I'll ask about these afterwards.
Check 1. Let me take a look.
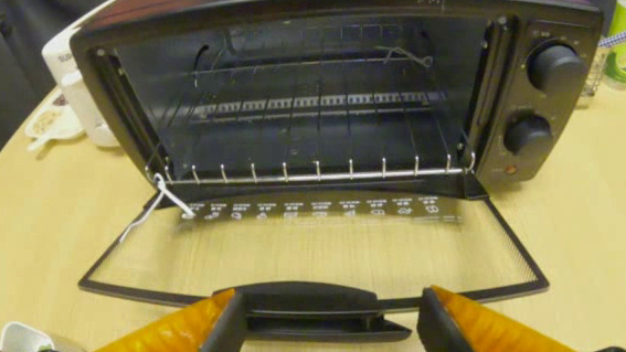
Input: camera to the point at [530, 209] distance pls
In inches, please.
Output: 10.3 inches
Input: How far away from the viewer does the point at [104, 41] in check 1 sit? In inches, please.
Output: 6.6 inches
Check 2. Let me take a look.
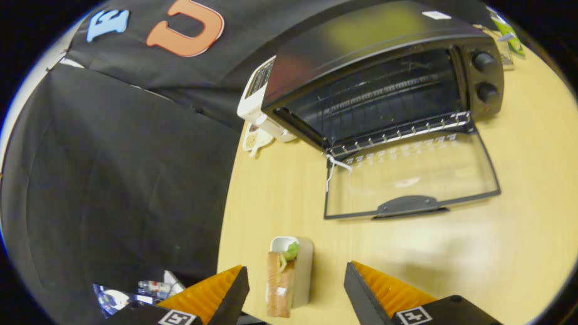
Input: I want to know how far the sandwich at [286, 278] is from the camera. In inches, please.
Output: 10.0 inches
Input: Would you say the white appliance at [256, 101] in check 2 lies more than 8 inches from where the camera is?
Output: yes
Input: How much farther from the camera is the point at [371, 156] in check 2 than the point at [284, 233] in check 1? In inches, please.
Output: 2.6 inches
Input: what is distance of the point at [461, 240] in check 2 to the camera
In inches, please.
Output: 7.1 inches
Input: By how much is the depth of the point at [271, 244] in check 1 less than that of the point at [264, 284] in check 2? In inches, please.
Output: 3.9 inches
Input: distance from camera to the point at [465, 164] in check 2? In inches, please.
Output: 8.5 inches
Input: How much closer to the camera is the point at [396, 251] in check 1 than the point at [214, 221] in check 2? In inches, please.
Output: 27.4 inches
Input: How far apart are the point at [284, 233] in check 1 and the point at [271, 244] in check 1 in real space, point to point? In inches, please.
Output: 0.6 inches
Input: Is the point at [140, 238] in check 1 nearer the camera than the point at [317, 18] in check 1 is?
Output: no
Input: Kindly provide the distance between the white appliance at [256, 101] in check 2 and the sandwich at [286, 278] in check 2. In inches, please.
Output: 15.1 inches
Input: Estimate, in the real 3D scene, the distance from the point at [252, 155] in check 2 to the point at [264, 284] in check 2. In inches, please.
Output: 16.8 inches
